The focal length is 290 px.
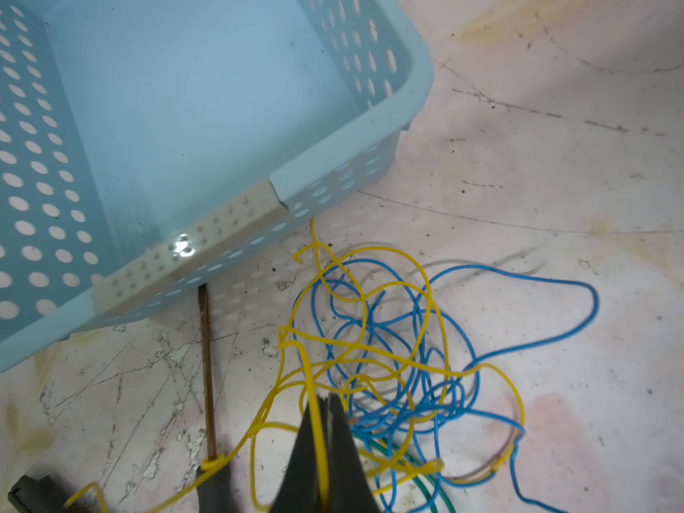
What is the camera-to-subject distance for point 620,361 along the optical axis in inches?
6.03

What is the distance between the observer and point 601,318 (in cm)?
15.6

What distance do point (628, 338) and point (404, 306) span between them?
10.8 centimetres

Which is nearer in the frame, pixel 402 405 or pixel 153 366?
pixel 402 405

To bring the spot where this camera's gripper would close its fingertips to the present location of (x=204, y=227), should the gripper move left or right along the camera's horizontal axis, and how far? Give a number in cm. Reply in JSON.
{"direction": "left", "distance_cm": 4.2}

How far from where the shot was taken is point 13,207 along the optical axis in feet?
0.47

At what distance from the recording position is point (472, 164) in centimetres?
17.1

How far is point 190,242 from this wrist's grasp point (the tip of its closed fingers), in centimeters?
7.1

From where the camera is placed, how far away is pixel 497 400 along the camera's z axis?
158mm

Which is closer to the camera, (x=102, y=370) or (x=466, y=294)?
(x=466, y=294)

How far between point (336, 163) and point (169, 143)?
0.538 ft

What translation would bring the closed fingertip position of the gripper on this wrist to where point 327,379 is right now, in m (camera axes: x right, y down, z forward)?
(-0.003, 0.019, 0.074)

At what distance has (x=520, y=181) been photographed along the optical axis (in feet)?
0.55

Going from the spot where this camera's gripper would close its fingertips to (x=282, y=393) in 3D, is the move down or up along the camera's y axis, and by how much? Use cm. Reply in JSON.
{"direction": "down", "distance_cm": 2.8}

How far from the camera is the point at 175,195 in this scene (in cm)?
19.2

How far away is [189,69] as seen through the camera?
0.20m

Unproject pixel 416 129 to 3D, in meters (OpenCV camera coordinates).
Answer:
(0.045, -0.073, 0.178)

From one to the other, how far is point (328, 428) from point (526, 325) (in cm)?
12.9

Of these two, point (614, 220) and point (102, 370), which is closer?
point (614, 220)

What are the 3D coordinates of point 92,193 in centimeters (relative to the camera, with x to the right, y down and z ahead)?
(-18.1, -4.3, 19.6)

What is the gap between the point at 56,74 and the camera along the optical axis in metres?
0.21

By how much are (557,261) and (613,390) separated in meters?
0.06

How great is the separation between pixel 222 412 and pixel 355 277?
11.4 cm

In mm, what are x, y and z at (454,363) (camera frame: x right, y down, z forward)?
(60, 54, 163)
